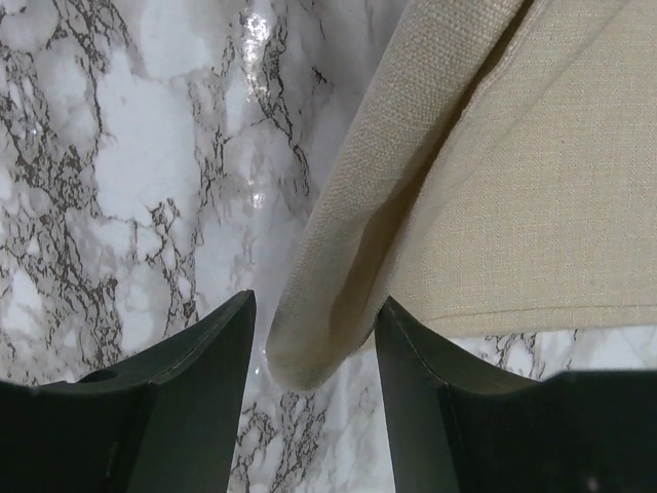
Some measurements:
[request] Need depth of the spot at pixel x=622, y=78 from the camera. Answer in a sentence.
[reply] It's about 7 inches away.
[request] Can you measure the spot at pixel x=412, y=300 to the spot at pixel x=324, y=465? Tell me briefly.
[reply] roughly 4 inches
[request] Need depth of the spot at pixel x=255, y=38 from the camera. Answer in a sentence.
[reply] The camera is 6 inches from the spot at pixel x=255, y=38.
